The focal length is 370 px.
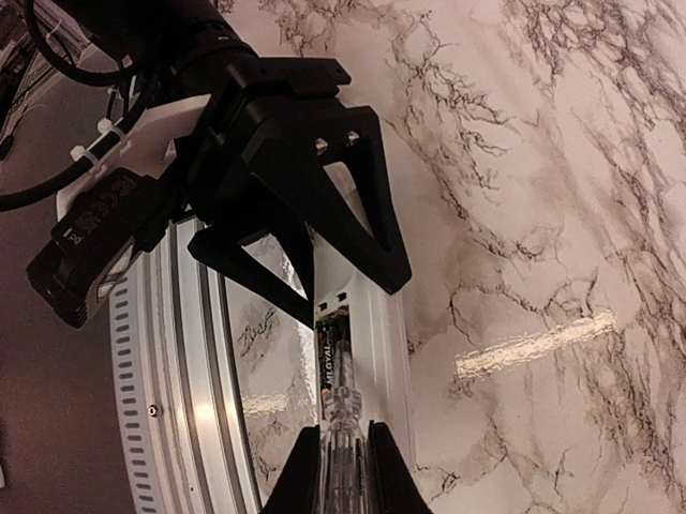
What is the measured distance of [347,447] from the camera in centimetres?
8.6

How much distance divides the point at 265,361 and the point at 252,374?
0.045 feet

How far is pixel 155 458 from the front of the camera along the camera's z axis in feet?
0.794

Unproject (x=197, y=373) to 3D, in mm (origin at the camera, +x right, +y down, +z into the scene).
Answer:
(-102, 88, 252)

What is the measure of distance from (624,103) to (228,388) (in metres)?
0.377

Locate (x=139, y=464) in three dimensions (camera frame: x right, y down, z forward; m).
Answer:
(-0.163, 0.175, 0.245)

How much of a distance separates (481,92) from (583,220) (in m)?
0.124

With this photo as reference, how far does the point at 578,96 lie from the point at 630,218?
106 millimetres

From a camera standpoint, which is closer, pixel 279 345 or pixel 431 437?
pixel 431 437

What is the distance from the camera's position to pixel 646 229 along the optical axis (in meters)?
0.191

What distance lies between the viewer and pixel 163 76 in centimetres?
14.6

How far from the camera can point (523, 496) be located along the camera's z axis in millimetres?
172

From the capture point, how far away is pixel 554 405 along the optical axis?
0.183 metres

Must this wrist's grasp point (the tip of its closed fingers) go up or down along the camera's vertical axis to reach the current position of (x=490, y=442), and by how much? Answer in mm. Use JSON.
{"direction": "down", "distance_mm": 62}

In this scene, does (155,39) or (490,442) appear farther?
(490,442)

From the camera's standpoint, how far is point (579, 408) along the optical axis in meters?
0.178

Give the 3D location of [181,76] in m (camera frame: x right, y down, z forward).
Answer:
(-0.068, -0.079, 0.142)

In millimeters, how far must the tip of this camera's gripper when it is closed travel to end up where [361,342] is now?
48

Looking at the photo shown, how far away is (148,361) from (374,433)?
0.815 feet

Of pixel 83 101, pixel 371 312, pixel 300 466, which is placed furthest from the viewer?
pixel 83 101

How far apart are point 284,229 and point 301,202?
67mm

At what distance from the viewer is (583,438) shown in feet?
0.561

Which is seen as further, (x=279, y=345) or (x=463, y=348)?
(x=279, y=345)

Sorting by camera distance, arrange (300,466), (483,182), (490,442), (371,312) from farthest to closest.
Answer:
(483,182) → (490,442) → (371,312) → (300,466)

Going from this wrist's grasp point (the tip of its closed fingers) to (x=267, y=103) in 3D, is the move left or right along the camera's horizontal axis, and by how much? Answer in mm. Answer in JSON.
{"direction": "left", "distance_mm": 25}

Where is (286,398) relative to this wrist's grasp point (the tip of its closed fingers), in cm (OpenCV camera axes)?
(-3.4, 4.4, 13.6)

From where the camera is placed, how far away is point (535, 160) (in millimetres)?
227
